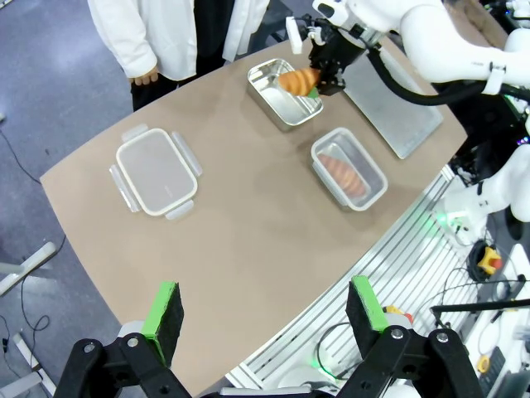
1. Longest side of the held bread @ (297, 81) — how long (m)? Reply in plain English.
From one end to the other, the held bread @ (297, 81) is roughly 0.081 m.
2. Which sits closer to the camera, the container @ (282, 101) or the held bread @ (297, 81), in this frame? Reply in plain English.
Looking at the container @ (282, 101) and the held bread @ (297, 81), the camera sits closer to the held bread.
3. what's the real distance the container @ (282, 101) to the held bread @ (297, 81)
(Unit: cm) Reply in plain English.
The distance separating the container @ (282, 101) and the held bread @ (297, 81) is roughly 18.3 cm.
